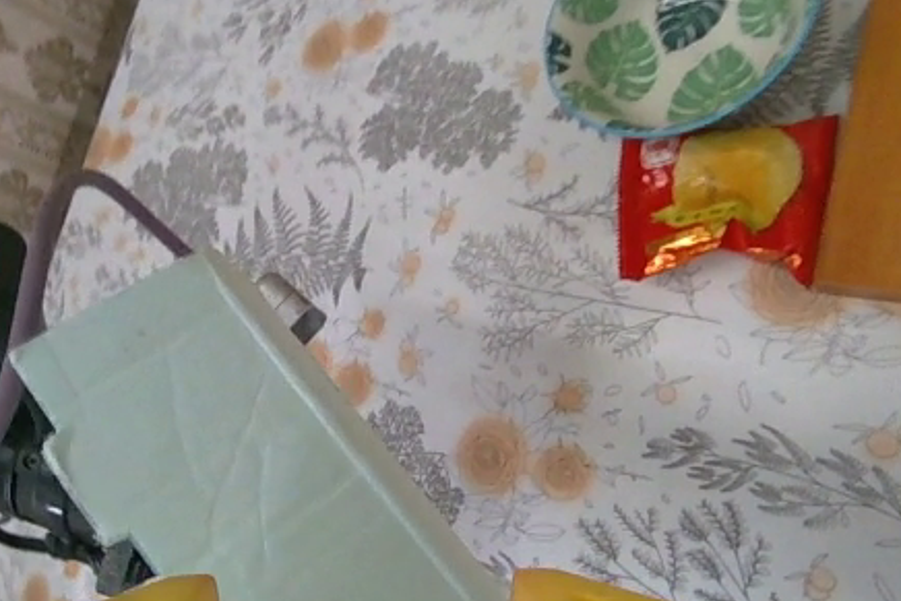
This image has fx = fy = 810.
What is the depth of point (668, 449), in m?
0.377
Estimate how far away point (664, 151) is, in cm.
39.1
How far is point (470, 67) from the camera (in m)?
0.505
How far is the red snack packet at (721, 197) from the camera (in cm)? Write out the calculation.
Physical size ≈ 9.1 cm
Edges: (621, 194), (825, 201)
Apparent size = √((825 - 621)² + (201 - 194)²) = 204 px
Distance = focal length · physical size / apparent size = 810 · 9.1 / 204 = 36.1 cm
